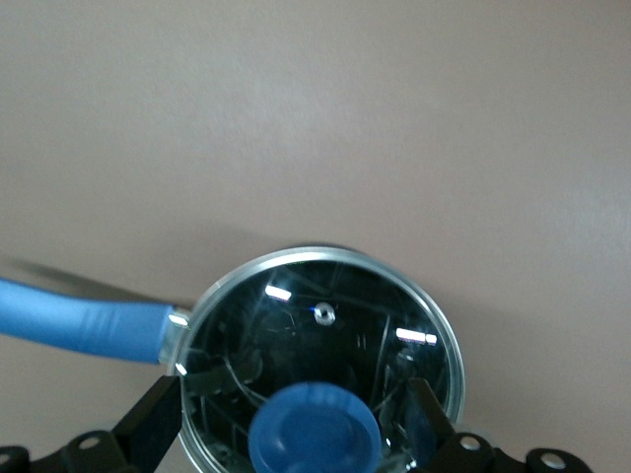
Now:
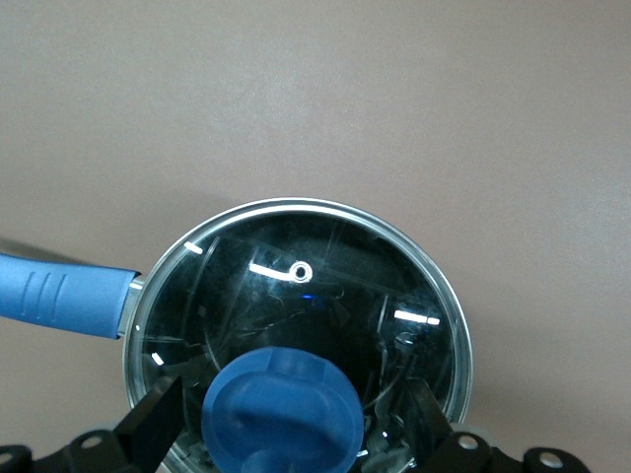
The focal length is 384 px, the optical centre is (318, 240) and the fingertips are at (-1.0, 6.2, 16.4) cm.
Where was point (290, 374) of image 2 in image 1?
[322, 406]
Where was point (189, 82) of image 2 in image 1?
[211, 123]
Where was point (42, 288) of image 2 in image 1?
[97, 324]
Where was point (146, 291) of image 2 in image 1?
[189, 328]
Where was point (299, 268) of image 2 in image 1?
[323, 310]
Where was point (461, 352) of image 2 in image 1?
[455, 367]
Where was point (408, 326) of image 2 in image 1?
[409, 344]
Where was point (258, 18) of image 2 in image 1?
[274, 67]
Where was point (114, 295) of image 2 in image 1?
[157, 327]
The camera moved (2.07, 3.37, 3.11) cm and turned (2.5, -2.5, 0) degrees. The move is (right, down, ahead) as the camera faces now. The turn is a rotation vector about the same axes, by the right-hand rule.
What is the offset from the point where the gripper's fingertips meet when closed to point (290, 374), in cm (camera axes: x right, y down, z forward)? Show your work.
Match in image 1: (322, 406)
Lens distortion: small
Corrected for the turn = (322, 406) rotated by (-2.5, 2.5, 0) degrees = (339, 427)
Disparity in y = 427 - 374 = 53 px
Pixels from centre = 427 - 240 = 187 px
Depth = (focal length * move down - pixels from centre * move ahead) / disparity = (384 * 3.37 - 187 * 3.11) / 53 = (1294.08 - 581.57) / 53 = 712.51 / 53 = 13.4 cm
Right of the camera = (x - centre x) * depth / focal length = (290 - 318) * 13.4 / 384 = -1.0 cm
Down from the camera = (y - centre y) * depth / focal length = (374 - 240) * 13.4 / 384 = 4.7 cm
Offset = (right, down, depth) - fingertips = (-1.0, 4.7, 13.4) - (-1.0, 6.2, 16.4) = (0.0, -1.5, -3.0) cm
Between the fingers? maybe
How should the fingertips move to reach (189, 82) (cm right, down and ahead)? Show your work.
Match in image 1: (211, 123)
Lens distortion: small
Corrected for the turn = (211, 123) rotated by (-2.5, 2.5, 0) degrees = (230, 142)
Disparity in y = 142 - 82 = 60 px
Pixels from centre = 142 - 240 = -98 px
Depth = (focal length * move down - pixels from centre * move ahead) / disparity = (384 * 3.37 - (-98) * 3.11) / 60 = (1294.08 - (-304.78)) / 60 = 1598.86 / 60 = 26.6 cm
Right of the camera: about -9.1 cm
Down from the camera: about -11.1 cm
Offset = (right, down, depth) - fingertips = (-9.1, -11.1, 26.6) - (-1.0, 6.2, 16.4) = (-8.1, -17.3, 10.2) cm
Between the fingers? no
